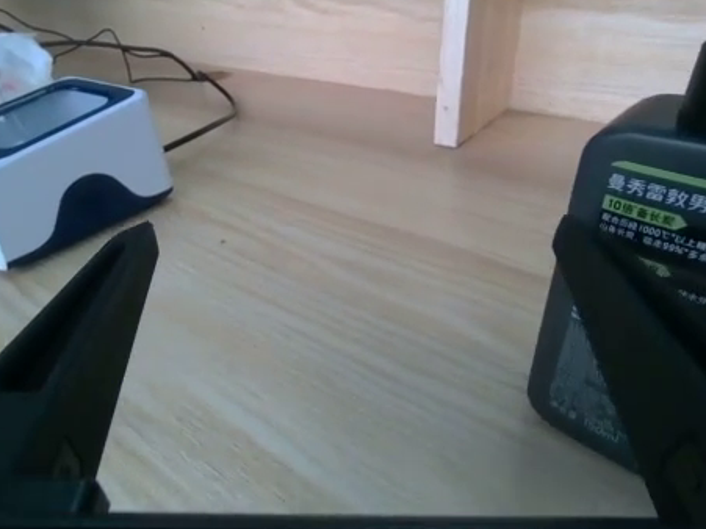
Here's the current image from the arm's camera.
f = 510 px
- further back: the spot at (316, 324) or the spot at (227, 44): The spot at (227, 44)
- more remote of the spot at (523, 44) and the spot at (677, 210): The spot at (523, 44)
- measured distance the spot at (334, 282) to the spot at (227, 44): 19.6 in
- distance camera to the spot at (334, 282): 9.7 in
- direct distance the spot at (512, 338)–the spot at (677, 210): 4.0 in
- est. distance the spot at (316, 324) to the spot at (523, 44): 13.4 in
